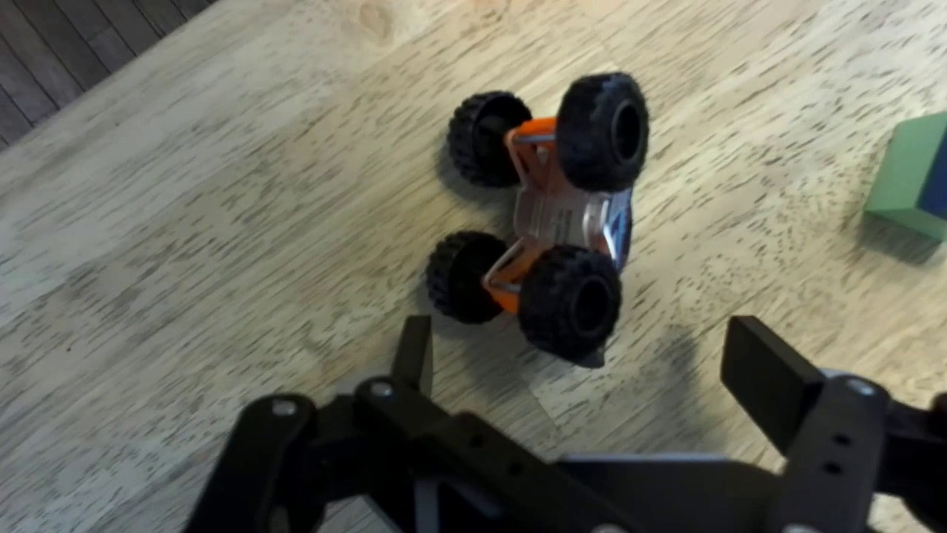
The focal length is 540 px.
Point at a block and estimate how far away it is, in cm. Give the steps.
Position in the image: (907, 174)
Endpoints: (905, 121), (905, 226)
Apparent size = 226 − 121 = 105 px
Real size ≈ 3.4 cm
Distance = focal length × real size ÷ apparent size = 540 × 3.4 ÷ 105 = 17.5 cm
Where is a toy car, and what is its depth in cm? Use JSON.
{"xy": [544, 211], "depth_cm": 15.0}
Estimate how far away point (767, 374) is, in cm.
13.6
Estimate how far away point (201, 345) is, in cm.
16.6
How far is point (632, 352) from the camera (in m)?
0.179
